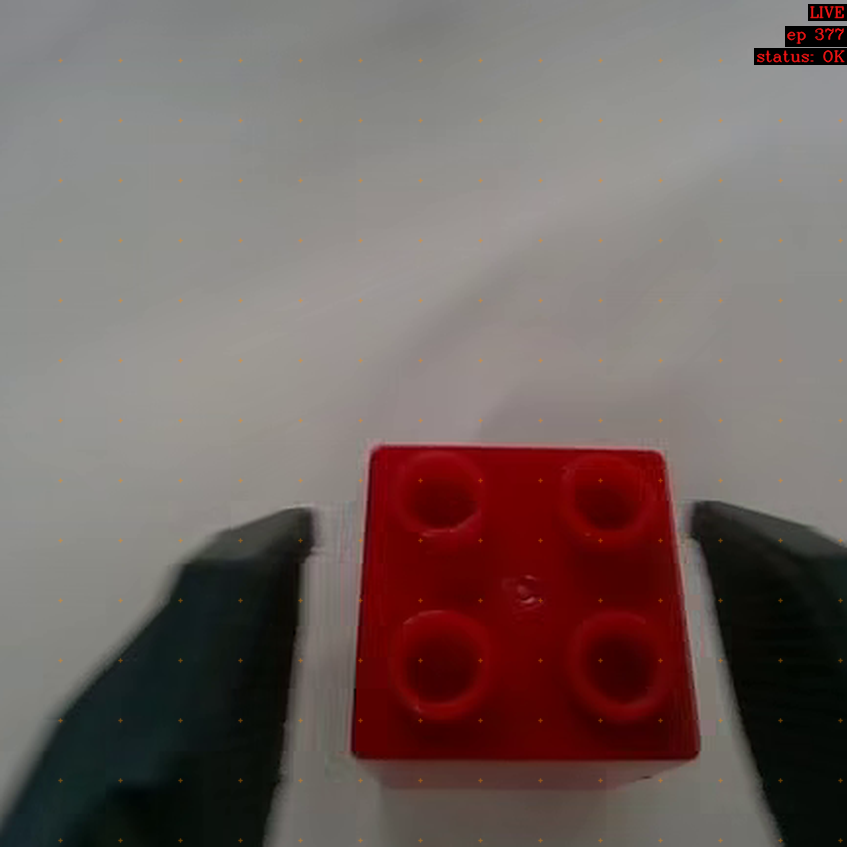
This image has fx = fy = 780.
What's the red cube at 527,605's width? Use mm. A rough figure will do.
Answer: 36 mm
